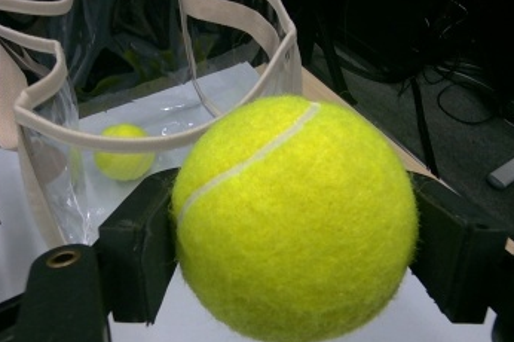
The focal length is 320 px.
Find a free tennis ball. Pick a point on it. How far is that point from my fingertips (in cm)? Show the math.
Where the fingertips would meet: at (284, 189), depth: about 11.2 cm
Free tennis ball: at (293, 210), depth: about 6.6 cm
Ahead = object depth - fingertip depth = 6.6 - 11.2 = -4.6 cm
Right of the fingertips: about -0.2 cm
Down from the fingertips: about 0.2 cm
Straight-line distance = sqrt(ahead^2 + right^2 + down^2) = sqrt((-4.6)^2 + (-0.2)^2 + 0.2^2) = 4.6 cm
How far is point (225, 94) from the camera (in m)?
0.504
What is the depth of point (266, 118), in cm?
7.5
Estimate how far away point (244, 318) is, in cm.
7.3
